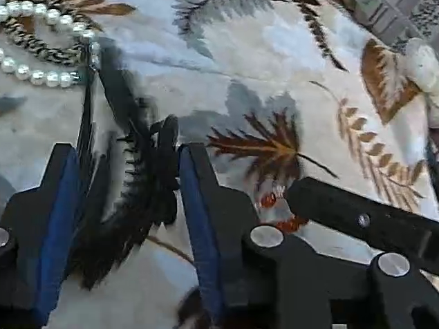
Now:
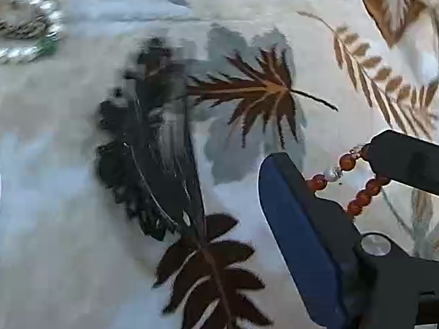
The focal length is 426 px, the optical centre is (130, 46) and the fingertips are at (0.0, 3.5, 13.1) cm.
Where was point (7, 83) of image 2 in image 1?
[42, 107]
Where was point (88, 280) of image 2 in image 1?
[115, 319]
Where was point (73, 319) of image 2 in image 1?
out of view
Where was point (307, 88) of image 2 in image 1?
[312, 154]
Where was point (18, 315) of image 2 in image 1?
out of view
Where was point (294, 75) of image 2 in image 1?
[301, 140]
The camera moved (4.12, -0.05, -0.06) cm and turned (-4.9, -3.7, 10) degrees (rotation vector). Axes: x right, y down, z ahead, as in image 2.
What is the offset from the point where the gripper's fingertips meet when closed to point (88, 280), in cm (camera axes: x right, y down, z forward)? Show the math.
Match in image 1: (115, 319)
Lens distortion: too large to triangulate
Depth: about 16.5 cm
Right of the camera: about -1.8 cm
Down from the camera: about 10.2 cm
Offset = (right, down, depth) - fingertips = (-1.8, 10.2, 16.5) - (0.0, 3.5, 13.1) = (-1.8, 6.7, 3.4) cm
Between the fingers? no
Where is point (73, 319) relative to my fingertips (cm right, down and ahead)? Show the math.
Match in image 1: out of view, so can't triangulate
Depth: about 14.9 cm
Right of the camera: about -2.4 cm
Down from the camera: about 11.3 cm
Offset = (right, down, depth) - fingertips = (-2.4, 11.3, 14.9) - (0.0, 3.5, 13.1) = (-2.4, 7.8, 1.8) cm
Between the fingers? no
